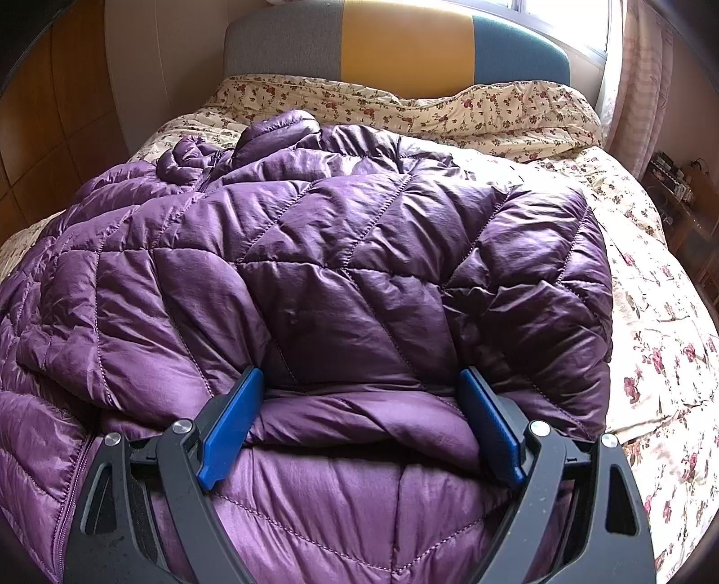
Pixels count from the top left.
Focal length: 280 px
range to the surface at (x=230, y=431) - 0.075 metres
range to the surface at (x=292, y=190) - 0.146 metres
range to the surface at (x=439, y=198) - 0.128 metres
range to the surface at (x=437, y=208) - 0.124 metres
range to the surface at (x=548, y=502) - 0.037 metres
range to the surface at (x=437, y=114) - 0.593 metres
